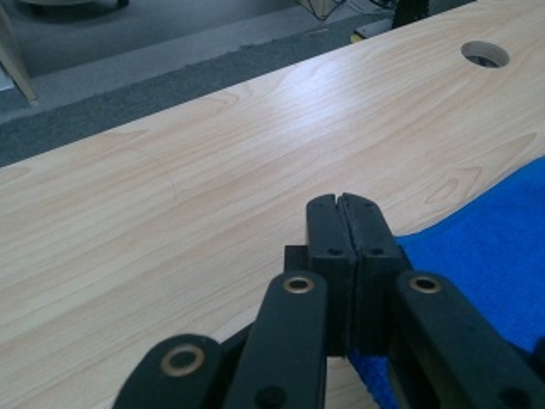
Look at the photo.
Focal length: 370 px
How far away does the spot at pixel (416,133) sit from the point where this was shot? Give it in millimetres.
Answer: 294
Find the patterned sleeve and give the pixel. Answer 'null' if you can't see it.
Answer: null
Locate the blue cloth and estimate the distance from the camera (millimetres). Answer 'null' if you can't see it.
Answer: (535,256), 216 mm
